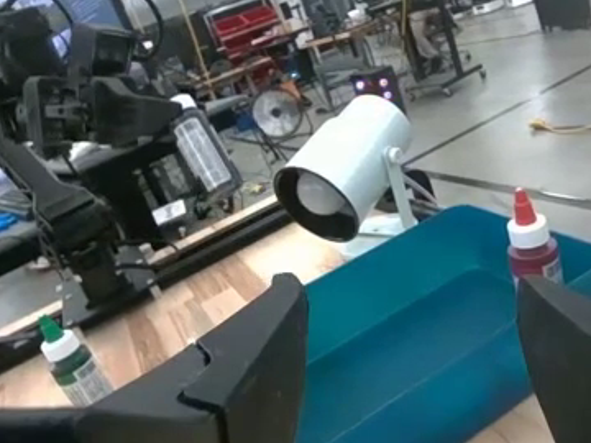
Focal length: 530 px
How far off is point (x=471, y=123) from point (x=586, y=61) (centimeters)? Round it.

Approximately 133 cm.

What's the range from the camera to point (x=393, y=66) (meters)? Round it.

Approximately 4.97 m.

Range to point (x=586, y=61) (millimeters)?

Approximately 4217 mm.

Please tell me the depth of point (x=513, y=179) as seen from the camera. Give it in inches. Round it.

Approximately 112 in.

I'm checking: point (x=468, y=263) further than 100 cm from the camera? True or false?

False.

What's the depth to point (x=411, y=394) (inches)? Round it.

Approximately 12 in.

